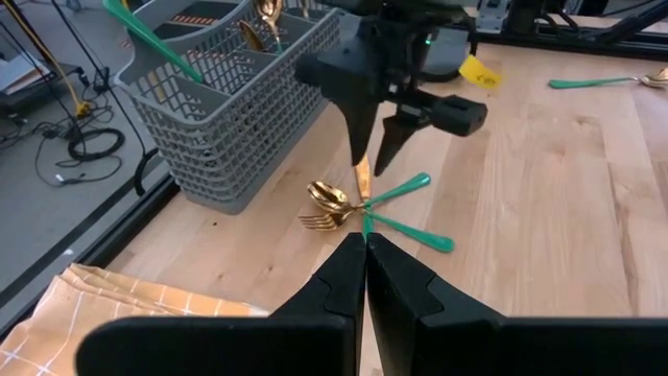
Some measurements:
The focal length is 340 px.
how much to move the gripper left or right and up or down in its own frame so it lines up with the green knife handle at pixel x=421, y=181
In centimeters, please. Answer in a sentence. The alignment correction needed for the green knife handle at pixel x=421, y=181 in the tool frame is 9.2 cm right and 7.4 cm down.
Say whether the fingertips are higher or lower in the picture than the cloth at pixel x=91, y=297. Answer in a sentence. The fingertips are higher in the picture.
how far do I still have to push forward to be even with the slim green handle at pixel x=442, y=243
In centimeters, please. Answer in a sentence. Measured along the approach axis, the fingertips are short of the slim green handle at pixel x=442, y=243 by 21.4 cm.
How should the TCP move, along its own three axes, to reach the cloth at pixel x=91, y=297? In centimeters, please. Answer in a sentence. Using the gripper's own axes, the move from the fingertips to the cloth at pixel x=91, y=297 is 22.2 cm left, 12.8 cm down and 14.2 cm forward.
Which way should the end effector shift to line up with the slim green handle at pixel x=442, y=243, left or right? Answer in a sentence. Relative to the gripper, the slim green handle at pixel x=442, y=243 is on the right.
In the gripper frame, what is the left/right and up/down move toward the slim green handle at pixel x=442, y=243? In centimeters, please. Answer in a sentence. In the gripper's own frame, pointing the fingers straight at the slim green handle at pixel x=442, y=243 calls for a shift of 9.8 cm right and 11.5 cm down.
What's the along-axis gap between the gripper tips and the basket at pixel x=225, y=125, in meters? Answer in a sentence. Ignoring sideways offset, the basket at pixel x=225, y=125 is ahead of the fingertips along the gripper's pointing direction by 0.247 m.
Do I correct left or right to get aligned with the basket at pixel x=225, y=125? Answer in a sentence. To grasp the basket at pixel x=225, y=125, the jaws have to slide left.
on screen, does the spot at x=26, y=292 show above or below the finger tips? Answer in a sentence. In the frame, the spot at x=26, y=292 is below the finger tips.
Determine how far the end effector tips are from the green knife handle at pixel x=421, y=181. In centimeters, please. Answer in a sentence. The straight-line distance between the gripper tips and the green knife handle at pixel x=421, y=181 is 32.1 cm.
